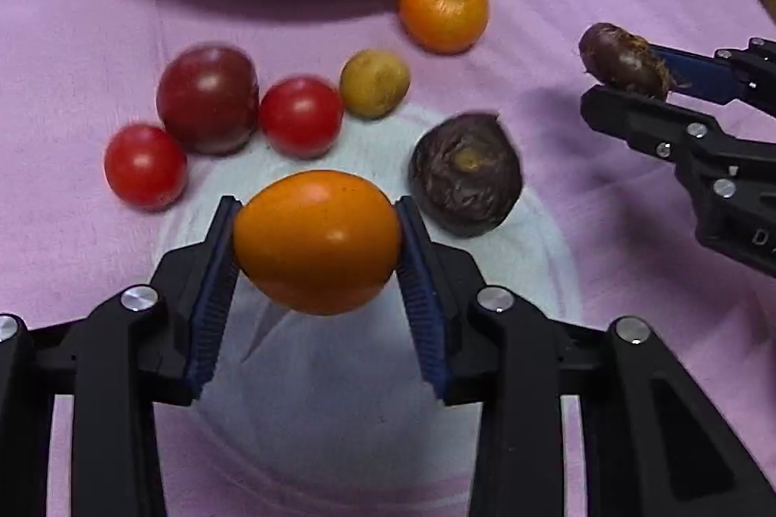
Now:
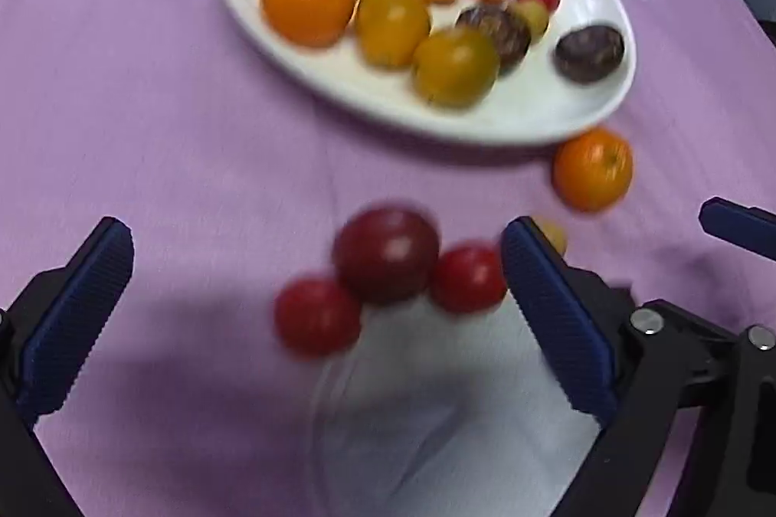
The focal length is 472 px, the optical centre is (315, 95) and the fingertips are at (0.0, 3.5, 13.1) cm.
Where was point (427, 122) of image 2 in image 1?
out of view
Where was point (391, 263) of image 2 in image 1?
[199, 97]
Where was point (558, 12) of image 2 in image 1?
out of view
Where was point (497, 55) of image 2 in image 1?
out of view
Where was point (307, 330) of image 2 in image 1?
[127, 173]
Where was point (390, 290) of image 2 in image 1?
[209, 129]
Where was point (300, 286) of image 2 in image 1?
[121, 135]
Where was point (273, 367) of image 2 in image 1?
[116, 226]
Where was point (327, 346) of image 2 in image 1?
[151, 191]
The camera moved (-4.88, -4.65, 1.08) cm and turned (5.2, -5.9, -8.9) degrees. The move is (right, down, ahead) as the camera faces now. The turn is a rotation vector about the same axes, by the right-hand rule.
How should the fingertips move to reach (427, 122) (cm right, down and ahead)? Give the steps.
Match in image 1: out of view, so can't triangulate
Estimated depth ≈ 17.9 cm
Right of the camera = (x - centre x) * depth / focal length = (427 - 315) * 17.9 / 472 = 4.2 cm
Down from the camera = (y - centre y) * depth / focal length = (122 - 95) * 17.9 / 472 = 1.0 cm
From the fingertips = (right, down, depth) - fingertips = (4.2, 1.0, 17.9) - (0.0, 3.5, 13.1) = (4.2, -2.5, 4.8) cm
Between the fingers? no
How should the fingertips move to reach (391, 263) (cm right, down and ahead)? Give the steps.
Match in image 1: (199, 97)
Lens distortion: small
With the camera's turn undone = (199, 97) rotated by (-5.2, 5.9, 8.9) degrees = (247, 125)
Shift in x = 247 - 391 = -144 px
Pixels from centre = 247 - 315 = -68 px
Depth = (focal length * move right - pixels from centre * move ahead) / shift = (472 * (-4.88) - (-68) * 1.08) / (-144) = (-2303.36 - (-73.44)) / (-144) = -2229.92 / (-144) = 15.5 cm
Right of the camera ≈ 2.6 cm
Down from the camera ≈ 5.9 cm
From the fingertips = (right, down, depth) - fingertips = (2.6, 5.9, 15.5) - (0.0, 3.5, 13.1) = (2.6, 2.4, 2.4) cm
Between the fingers? no
